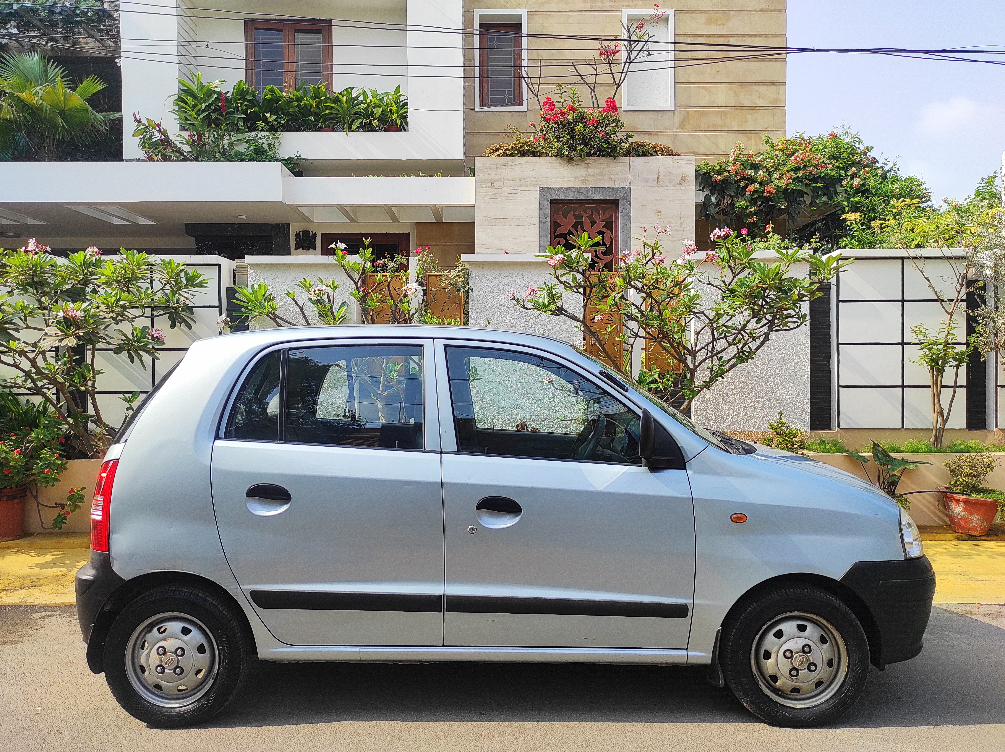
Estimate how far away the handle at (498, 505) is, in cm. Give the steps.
Edges: (477, 503), (521, 508)
Actual span ≈ 16.6 cm
Span in pixels = √((521 - 477)² + (508 - 503)²) = 44 px
Focal length ≈ 730 px
Depth = focal length × actual span / span in pixels = 730 × 16.6 / 44 = 275.4 cm
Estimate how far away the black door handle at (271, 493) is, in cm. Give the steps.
Edges: (246, 491), (291, 496)
Actual span ≈ 17.1 cm
Span in pixels = √((291 - 246)² + (496 - 491)²) = 45 px
Depth = focal length × actual span / span in pixels = 730 × 17.1 / 45 = 277.4 cm
